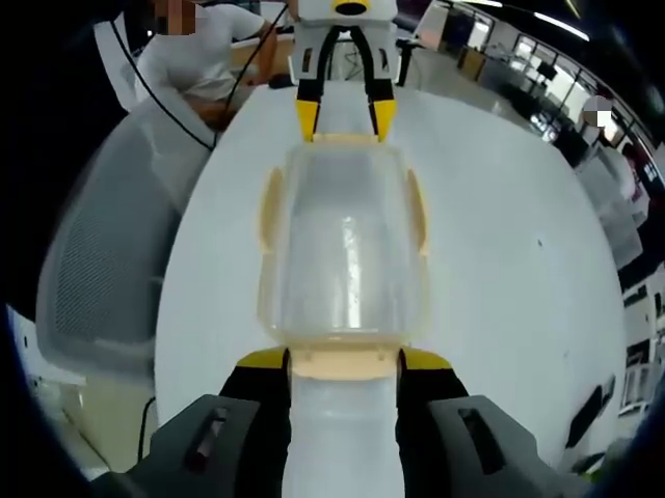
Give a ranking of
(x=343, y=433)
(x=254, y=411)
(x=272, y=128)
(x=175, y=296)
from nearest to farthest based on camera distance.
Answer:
(x=254, y=411) < (x=343, y=433) < (x=175, y=296) < (x=272, y=128)

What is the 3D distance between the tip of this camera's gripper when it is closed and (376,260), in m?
0.081

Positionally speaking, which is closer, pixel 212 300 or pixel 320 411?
pixel 320 411

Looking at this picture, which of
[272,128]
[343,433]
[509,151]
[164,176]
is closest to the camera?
[343,433]

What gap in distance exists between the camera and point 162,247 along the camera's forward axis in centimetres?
24.8

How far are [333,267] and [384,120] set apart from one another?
0.143 meters

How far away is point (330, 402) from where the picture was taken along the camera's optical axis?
17.9 cm

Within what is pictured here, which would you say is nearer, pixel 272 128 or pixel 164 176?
pixel 164 176

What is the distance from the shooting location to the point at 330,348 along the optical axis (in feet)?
0.366

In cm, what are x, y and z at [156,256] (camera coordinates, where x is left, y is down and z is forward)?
(26.6, 0.5, 23.6)

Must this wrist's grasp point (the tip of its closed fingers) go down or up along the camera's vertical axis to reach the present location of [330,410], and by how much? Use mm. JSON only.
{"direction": "down", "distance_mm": 97}

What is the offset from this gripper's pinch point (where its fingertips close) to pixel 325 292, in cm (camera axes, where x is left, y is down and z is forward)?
(2.4, -2.4, 5.0)

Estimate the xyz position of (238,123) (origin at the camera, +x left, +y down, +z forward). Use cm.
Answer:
(21.0, -26.5, 36.0)

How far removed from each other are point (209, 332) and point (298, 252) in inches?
5.40

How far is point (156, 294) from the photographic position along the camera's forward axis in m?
0.227

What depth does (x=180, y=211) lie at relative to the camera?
280mm

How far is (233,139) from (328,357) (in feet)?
1.315

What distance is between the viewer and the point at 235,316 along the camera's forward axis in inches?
8.23

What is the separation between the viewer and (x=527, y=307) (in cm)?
22.5

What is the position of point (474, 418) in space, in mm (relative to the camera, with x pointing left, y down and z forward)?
(-41, 51, 44)

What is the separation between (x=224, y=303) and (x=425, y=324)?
0.217 meters

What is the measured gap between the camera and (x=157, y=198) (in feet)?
0.773

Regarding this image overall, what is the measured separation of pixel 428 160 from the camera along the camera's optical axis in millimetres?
329

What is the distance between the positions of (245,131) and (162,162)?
0.569 feet

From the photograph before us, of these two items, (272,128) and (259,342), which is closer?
(259,342)

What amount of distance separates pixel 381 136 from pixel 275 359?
0.654 feet

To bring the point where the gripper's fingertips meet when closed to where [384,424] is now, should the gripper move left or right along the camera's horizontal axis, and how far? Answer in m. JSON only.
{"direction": "right", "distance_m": 0.033}
